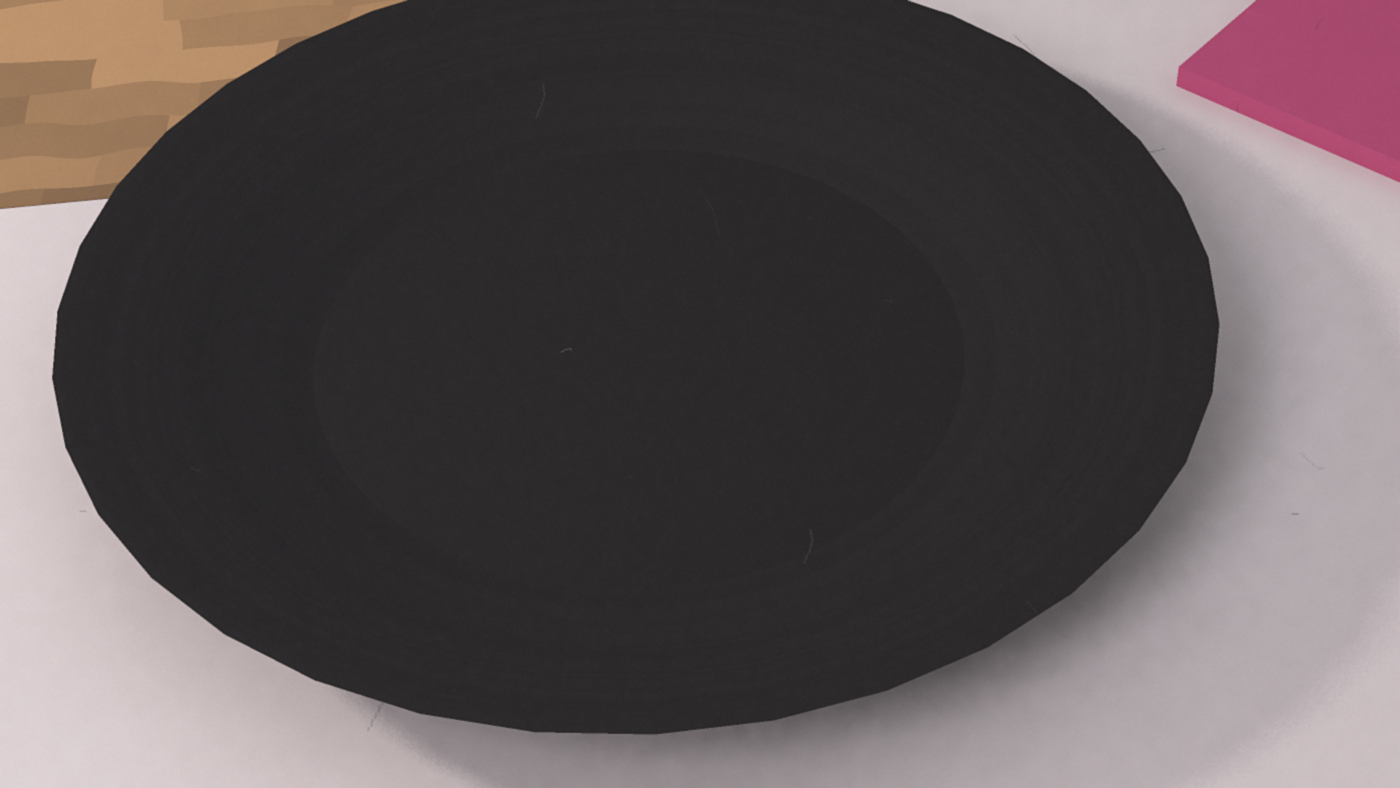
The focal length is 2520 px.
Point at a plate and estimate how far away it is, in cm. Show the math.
Location: (635, 355)
Endpoints: (53, 367), (1214, 367)
Size in pixels = 1214 - 53 = 1161 px
Physical size ≈ 26.3 cm
Distance from the camera = focal length · physical size / size in pixels = 2520 · 26.3 / 1161 = 57.1 cm
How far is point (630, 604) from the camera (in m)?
0.54
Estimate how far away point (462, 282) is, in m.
0.62
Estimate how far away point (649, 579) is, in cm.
54.9
